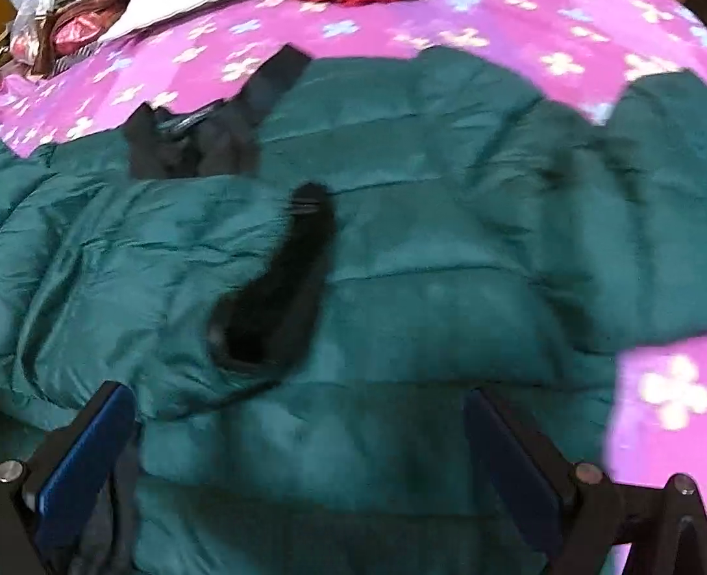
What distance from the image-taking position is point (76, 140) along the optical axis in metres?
0.291

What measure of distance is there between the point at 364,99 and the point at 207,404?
0.196 metres

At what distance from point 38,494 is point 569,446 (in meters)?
0.160

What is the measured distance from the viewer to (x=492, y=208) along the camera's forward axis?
6.62 inches

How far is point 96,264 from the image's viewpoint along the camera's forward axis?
6.79 inches

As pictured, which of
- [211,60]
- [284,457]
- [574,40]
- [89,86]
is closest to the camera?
[284,457]

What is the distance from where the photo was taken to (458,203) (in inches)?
7.07

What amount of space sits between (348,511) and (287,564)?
0.031 meters

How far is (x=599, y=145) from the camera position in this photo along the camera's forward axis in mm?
156

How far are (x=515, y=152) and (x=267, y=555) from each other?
0.208 m

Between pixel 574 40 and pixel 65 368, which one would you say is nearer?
pixel 65 368

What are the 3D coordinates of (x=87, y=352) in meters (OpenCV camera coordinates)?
(-0.123, 0.032, 0.154)

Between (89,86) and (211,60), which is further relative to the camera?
(89,86)

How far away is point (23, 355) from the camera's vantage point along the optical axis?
15.0cm

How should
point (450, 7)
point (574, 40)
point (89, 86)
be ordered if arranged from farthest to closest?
point (89, 86)
point (450, 7)
point (574, 40)

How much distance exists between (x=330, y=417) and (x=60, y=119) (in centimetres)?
54.9

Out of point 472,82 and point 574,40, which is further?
point 574,40

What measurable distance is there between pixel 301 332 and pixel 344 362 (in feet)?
0.070

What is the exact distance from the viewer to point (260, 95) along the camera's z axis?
0.813 feet

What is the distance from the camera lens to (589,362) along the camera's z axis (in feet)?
0.443

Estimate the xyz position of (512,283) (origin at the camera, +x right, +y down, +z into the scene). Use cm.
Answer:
(6.6, -0.1, 15.5)

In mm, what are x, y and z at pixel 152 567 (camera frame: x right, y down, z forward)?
(-77, 118, 119)

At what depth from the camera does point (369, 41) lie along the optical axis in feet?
1.060
